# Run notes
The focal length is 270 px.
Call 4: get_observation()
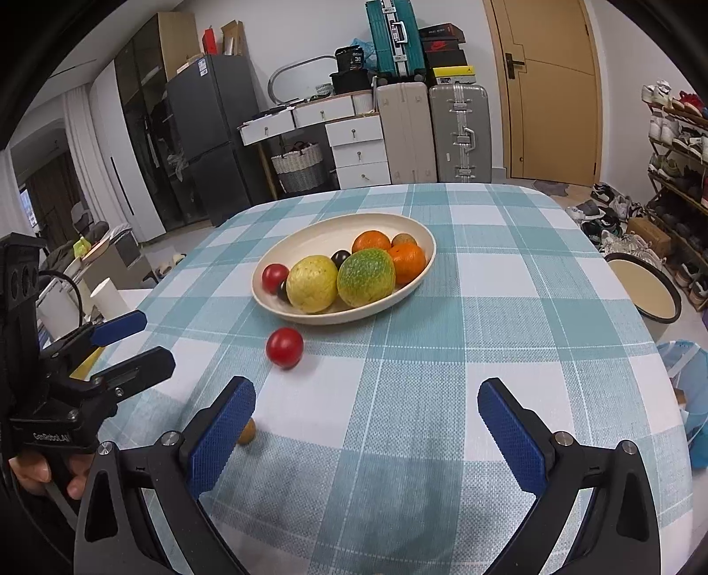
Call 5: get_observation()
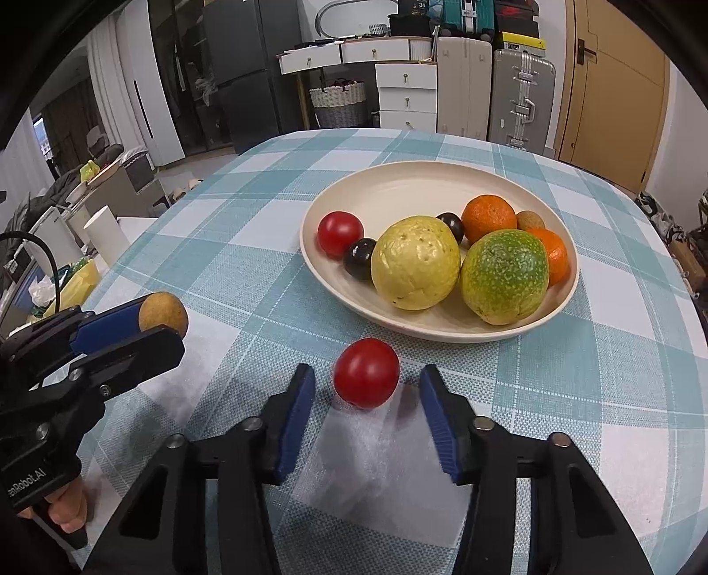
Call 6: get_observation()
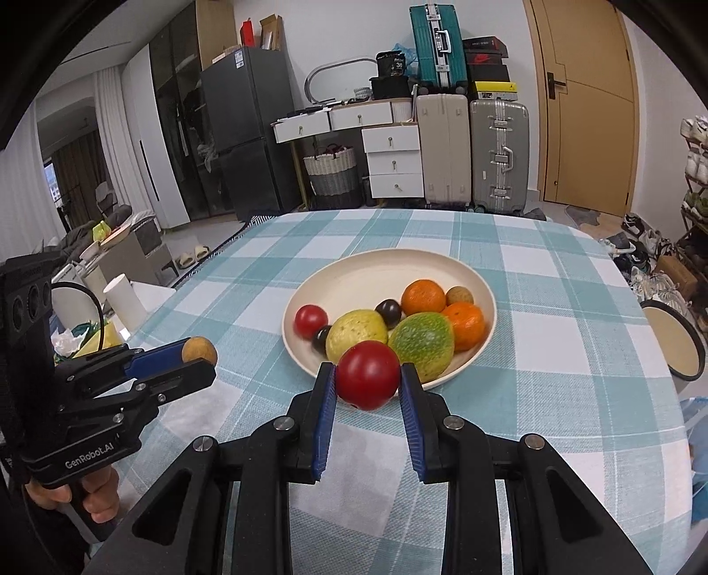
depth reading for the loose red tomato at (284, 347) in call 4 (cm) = 19
